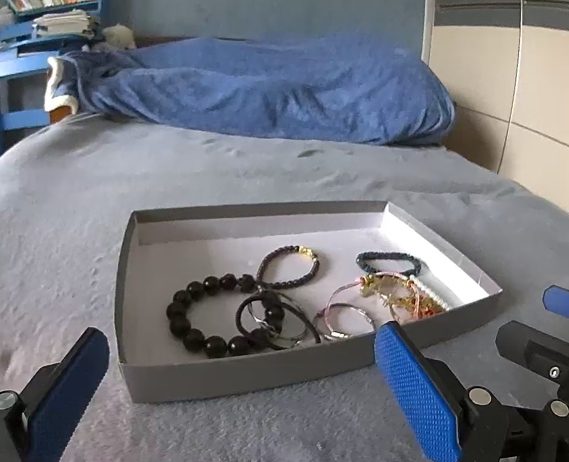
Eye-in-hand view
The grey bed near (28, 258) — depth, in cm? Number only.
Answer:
24.5
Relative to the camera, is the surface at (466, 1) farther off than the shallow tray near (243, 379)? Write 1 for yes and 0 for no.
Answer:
1
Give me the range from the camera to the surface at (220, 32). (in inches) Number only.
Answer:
59.7
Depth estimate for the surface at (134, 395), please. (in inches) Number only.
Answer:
5.8
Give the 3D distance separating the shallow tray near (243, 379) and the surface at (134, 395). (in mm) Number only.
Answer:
60
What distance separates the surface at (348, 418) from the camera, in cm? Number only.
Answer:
16.5
